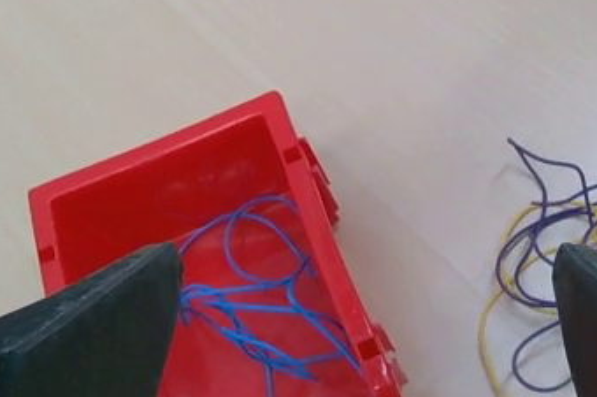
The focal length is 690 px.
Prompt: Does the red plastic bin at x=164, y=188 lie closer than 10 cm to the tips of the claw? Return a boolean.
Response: False

